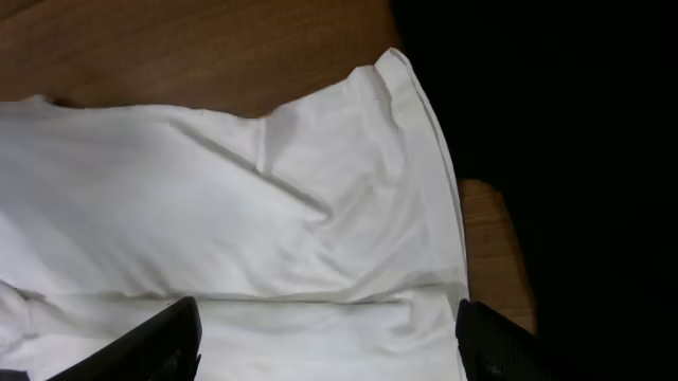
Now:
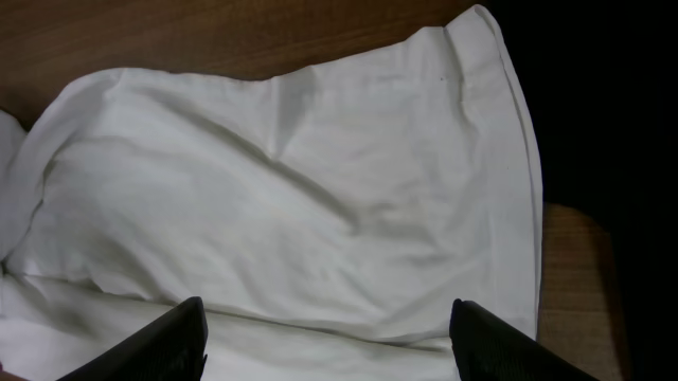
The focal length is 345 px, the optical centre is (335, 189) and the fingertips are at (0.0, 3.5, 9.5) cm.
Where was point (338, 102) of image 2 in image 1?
[307, 126]
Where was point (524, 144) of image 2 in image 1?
[436, 138]
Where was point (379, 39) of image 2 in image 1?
[330, 78]
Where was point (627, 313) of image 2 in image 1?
[525, 253]
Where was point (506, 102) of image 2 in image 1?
[419, 109]
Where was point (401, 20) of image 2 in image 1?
[345, 61]
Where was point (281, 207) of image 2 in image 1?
[272, 209]
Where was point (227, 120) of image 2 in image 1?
[228, 143]
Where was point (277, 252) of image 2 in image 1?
[269, 244]
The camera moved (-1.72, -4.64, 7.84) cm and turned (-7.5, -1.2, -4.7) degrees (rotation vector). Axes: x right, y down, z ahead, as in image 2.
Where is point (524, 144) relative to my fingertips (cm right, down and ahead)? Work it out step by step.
In image 1: (436, 138)
Lens distortion: small
Corrected for the turn = (436, 138) rotated by (7.5, 1.2, 4.7) degrees = (453, 99)
Disparity in x = 453 - 524 = -71 px
Pixels from centre = 453 - 335 = 118 px
Depth = (focal length × move right - pixels from centre × move ahead) / disparity = (345 × (-1.72) - 118 × 7.84) / (-71) = (-593.4 - 925.12) / (-71) = -1518.52 / (-71) = 21.4 cm
Right of the camera ≈ 11.9 cm
Down from the camera ≈ -2.8 cm
Offset = (right, down, depth) - fingertips = (11.9, -2.8, 21.4) - (0.0, 3.5, 9.5) = (11.9, -6.3, 11.9) cm
Would the fingertips close on that exact spot? no
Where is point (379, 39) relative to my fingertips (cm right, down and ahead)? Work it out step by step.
In image 1: (330, 78)
Lens distortion: small
Corrected for the turn = (330, 78) rotated by (7.5, 1.2, 4.7) degrees = (349, 26)
Disparity in x = 349 - 379 = -30 px
Pixels from centre = 349 - 335 = 14 px
Depth = (focal length × move right - pixels from centre × move ahead) / disparity = (345 × (-1.72) - 14 × 7.84) / (-30) = (-593.4 - 109.76) / (-30) = -703.16 / (-30) = 23.4 cm
Right of the camera = (x - centre x) × depth / focal length = (379 - 335) × 23.4 / 345 = 3.0 cm
Down from the camera = (y - centre y) × depth / focal length = (39 - 189) × 23.4 / 345 = -10.2 cm
Offset = (right, down, depth) - fingertips = (3.0, -10.2, 23.4) - (0.0, 3.5, 9.5) = (3.0, -13.7, 13.9) cm
Would the fingertips close on that exact spot? no
